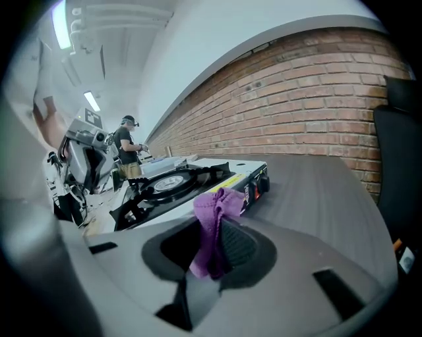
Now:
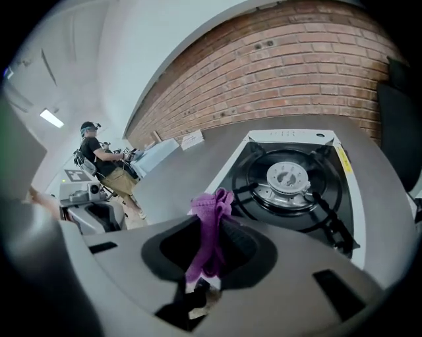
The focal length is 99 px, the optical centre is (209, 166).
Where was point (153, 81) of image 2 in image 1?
[174, 106]
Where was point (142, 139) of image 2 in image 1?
[158, 149]
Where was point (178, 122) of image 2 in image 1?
[185, 144]
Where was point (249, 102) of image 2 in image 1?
[237, 138]
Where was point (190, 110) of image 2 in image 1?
[195, 136]
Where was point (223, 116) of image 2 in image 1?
[216, 147]
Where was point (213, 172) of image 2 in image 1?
hidden
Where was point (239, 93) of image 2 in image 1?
[230, 130]
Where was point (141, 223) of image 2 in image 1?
hidden
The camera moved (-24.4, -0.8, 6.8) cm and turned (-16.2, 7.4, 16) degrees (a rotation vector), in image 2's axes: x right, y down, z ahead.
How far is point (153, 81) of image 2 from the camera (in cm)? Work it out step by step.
Match in image 1: (174, 106)
Lens distortion: too large to triangulate
Depth ≈ 74.3 cm
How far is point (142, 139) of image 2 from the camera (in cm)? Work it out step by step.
Match in image 1: (158, 149)
Lens distortion: too large to triangulate
Depth ≈ 210.8 cm
